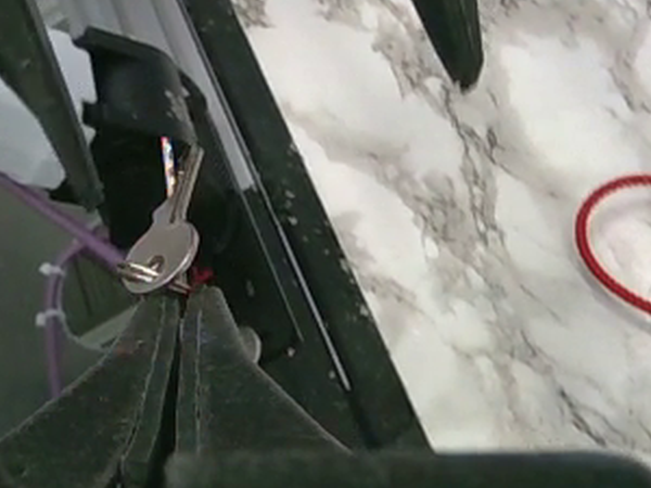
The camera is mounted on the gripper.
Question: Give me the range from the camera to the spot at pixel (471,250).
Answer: 46.1 centimeters

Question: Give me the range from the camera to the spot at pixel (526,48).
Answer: 49.9 centimeters

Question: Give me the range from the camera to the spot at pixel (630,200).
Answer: 44.3 centimeters

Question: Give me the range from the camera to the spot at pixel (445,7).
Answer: 20.1 centimeters

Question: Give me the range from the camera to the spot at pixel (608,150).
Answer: 45.6 centimeters

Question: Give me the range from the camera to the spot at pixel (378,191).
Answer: 49.5 centimeters

